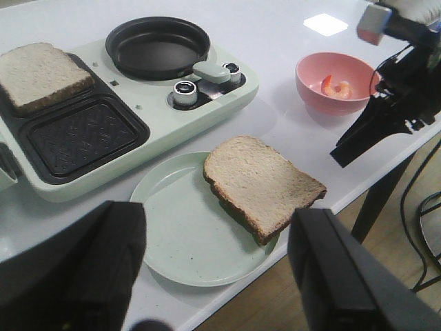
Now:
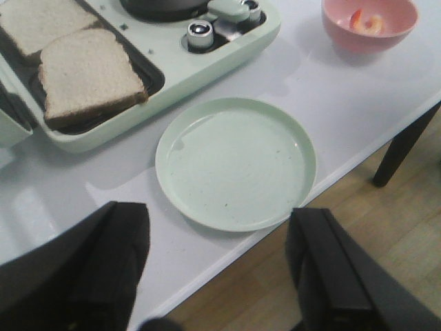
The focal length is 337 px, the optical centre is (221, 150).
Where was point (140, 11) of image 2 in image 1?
[130, 70]
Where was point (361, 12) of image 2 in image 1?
[331, 78]
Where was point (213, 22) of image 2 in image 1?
[197, 82]
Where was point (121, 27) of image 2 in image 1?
[112, 83]
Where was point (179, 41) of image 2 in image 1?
[165, 98]
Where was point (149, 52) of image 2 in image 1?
[137, 107]
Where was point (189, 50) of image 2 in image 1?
[174, 107]
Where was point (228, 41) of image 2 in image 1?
[210, 100]
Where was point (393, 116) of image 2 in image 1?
[361, 173]
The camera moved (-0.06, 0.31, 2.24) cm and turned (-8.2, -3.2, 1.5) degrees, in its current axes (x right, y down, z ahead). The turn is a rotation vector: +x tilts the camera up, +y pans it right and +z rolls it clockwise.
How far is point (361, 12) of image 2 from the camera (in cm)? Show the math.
Same point in image 1: (331, 78)
Lens distortion: small
Without the rotation = (331, 78) rotated by (8.2, 3.2, -1.5) degrees = (355, 20)
Parallax in y = 20 - 12 = 8 px, too small to triangulate
Depth by eye ≈ 53.8 cm
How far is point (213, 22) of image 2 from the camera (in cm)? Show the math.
Same point in image 1: (197, 82)
Lens distortion: small
Without the rotation = (197, 82) rotated by (8.2, 3.2, -1.5) degrees = (213, 31)
Parallax in y = 31 - 22 = 9 px, too small to triangulate
Depth by eye ≈ 46.1 cm
